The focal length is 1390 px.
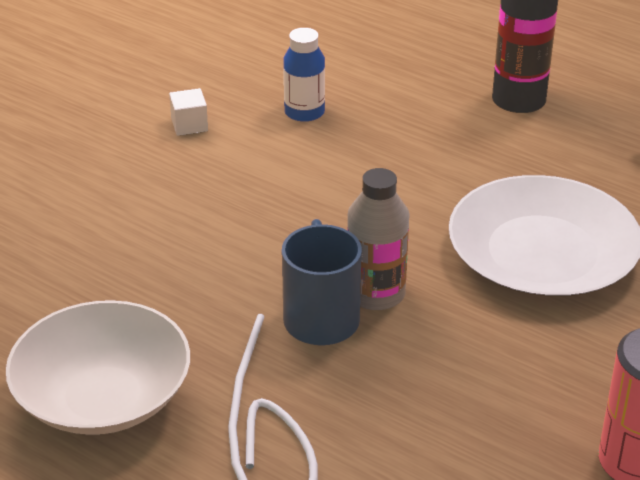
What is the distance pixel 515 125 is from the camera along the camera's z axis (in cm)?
150.5

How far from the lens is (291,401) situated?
118.0 centimetres

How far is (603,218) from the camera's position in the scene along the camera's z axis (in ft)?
4.44

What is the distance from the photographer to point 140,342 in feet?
3.98

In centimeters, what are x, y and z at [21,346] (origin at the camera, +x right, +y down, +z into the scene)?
(-25.2, 9.0, 117.8)

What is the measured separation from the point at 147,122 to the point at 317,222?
334 millimetres

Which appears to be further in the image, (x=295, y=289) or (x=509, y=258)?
(x=509, y=258)

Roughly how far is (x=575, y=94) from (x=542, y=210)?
23.0 centimetres

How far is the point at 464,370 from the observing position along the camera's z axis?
1.21m

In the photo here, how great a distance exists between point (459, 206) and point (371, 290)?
152 millimetres

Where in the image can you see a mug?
(321,294)

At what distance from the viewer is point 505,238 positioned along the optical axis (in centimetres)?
134.6

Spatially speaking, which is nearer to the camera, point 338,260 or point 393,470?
point 393,470

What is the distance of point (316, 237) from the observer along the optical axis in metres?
1.24

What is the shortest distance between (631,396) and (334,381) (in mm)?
269

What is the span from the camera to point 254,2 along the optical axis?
171.5 cm

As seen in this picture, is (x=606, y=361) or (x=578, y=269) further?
(x=578, y=269)

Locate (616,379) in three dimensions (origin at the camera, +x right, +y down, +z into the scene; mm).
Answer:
(226, 106, 1060)
